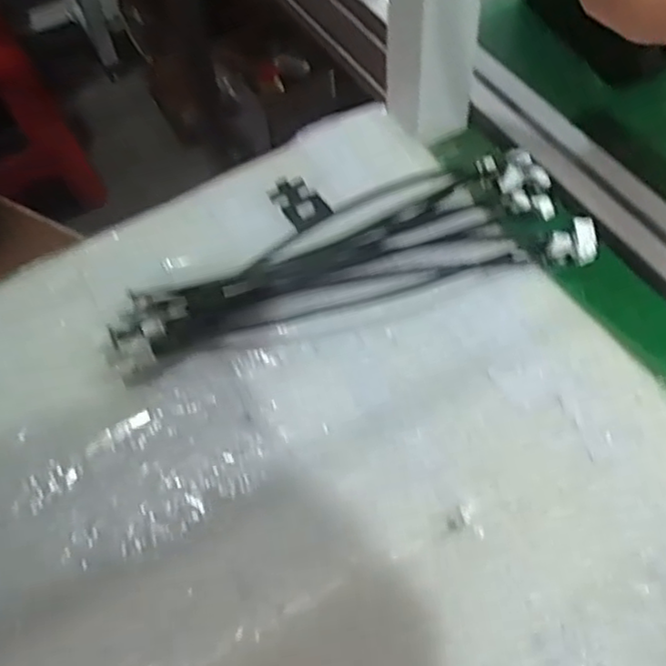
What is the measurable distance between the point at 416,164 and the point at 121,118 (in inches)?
58.93

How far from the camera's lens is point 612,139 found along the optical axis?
1.433ft

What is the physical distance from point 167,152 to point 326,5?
1.314 m

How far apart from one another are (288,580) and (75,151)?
4.677 feet

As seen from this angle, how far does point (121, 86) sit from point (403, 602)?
1749mm

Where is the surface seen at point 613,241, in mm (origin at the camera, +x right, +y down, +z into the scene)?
(159, -52, 392)

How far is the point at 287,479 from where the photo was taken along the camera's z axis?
317mm

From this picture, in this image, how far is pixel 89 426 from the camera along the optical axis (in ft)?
1.124

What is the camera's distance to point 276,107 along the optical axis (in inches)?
54.97

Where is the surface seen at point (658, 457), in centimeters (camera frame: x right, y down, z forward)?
(14.8, 5.6, 31.5)

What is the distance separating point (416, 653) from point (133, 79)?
5.862ft

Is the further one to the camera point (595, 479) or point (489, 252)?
point (489, 252)

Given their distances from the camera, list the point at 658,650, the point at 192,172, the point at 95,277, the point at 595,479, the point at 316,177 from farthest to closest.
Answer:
the point at 192,172 > the point at 316,177 > the point at 95,277 > the point at 595,479 > the point at 658,650

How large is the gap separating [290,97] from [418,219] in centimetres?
108.0

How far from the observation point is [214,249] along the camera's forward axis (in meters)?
0.393

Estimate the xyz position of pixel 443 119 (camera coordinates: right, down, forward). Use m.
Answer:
(0.069, -0.133, 0.433)

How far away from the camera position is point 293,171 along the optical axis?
43.3 centimetres

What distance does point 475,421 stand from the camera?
0.327m

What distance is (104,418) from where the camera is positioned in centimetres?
34.5

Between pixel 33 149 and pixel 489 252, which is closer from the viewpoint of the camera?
pixel 489 252

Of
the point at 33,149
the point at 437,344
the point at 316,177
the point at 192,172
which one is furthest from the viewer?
the point at 192,172

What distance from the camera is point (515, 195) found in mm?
406

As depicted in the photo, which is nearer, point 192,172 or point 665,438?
point 665,438
